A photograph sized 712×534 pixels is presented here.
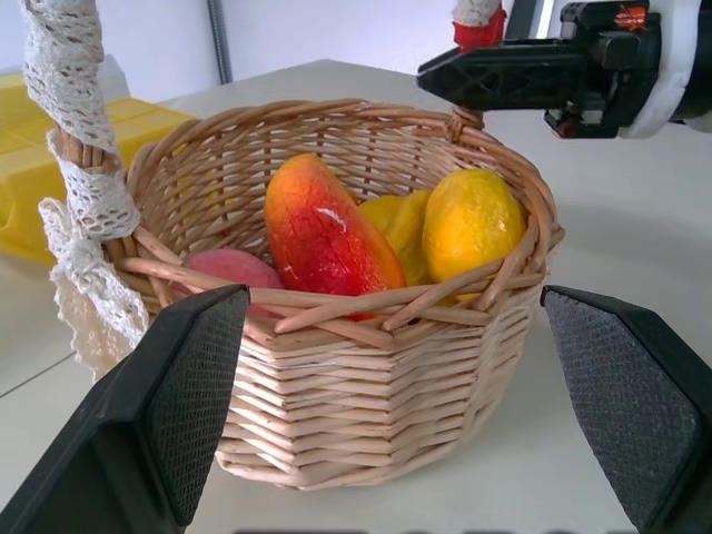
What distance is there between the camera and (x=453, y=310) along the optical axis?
0.134 m

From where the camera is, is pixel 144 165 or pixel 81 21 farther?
pixel 144 165

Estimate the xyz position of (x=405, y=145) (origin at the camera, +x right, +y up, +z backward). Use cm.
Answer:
(3.1, 7.8, -27.8)

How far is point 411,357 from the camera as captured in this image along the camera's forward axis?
141 millimetres

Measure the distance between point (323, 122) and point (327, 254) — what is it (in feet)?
0.401

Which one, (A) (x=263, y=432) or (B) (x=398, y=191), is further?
(B) (x=398, y=191)

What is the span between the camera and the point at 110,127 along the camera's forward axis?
0.439 ft

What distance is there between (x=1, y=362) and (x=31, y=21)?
8.53 inches

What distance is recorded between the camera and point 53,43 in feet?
0.381

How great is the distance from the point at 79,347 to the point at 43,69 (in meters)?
0.101

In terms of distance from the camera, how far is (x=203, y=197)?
0.257 meters

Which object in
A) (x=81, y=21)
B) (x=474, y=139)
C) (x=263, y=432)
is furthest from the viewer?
(x=474, y=139)

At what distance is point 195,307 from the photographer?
80 millimetres

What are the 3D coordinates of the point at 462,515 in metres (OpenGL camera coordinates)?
(0.043, -0.101, -0.177)

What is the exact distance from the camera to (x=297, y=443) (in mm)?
166

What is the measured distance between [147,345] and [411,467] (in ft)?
0.479

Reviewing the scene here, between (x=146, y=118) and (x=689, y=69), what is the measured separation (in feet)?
1.167

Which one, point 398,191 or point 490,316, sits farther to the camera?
point 398,191

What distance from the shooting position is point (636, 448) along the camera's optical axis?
0.070m

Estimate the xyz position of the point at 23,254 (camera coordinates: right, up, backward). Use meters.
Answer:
(-0.219, 0.009, -0.285)

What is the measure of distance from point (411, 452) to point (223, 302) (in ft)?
0.406

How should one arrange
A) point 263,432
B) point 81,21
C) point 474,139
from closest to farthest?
point 81,21, point 263,432, point 474,139

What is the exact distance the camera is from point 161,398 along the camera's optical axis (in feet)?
0.203
